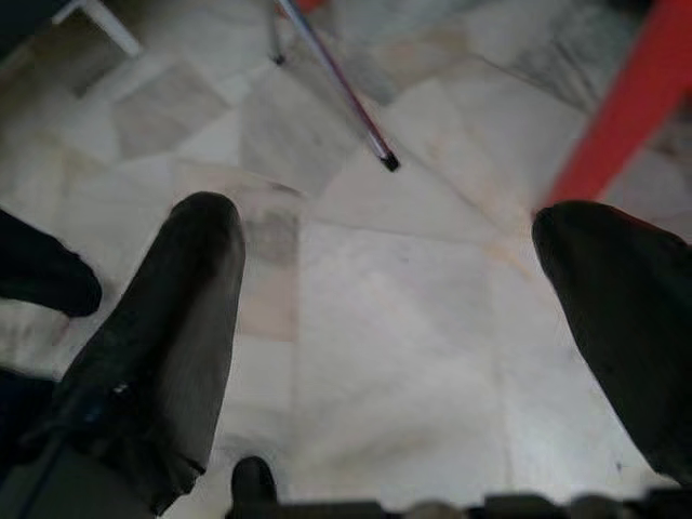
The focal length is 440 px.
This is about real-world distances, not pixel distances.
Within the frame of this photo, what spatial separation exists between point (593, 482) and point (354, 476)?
12.43 inches

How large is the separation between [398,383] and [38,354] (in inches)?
28.22

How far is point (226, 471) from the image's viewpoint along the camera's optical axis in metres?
0.684

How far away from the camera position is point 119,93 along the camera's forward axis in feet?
3.341

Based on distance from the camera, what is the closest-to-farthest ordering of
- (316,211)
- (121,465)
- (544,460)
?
(121,465), (544,460), (316,211)

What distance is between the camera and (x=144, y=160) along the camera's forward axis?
3.037 feet

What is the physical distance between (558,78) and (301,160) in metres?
0.493

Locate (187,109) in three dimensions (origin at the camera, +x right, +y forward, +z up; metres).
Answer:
(-0.347, 0.944, 0.320)

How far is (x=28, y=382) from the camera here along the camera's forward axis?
89 mm

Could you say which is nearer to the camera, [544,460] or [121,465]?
[121,465]

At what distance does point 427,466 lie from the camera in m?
0.615

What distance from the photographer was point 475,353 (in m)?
0.648

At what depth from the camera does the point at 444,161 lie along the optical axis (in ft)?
2.529

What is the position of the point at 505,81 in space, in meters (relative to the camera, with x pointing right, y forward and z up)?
(0.292, 0.803, 0.325)

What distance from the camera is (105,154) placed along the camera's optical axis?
3.161 feet

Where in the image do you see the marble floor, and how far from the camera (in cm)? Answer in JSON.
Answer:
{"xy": [378, 356], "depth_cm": 68.2}

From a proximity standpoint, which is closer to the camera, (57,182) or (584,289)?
(584,289)

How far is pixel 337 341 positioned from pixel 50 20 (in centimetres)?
84.9
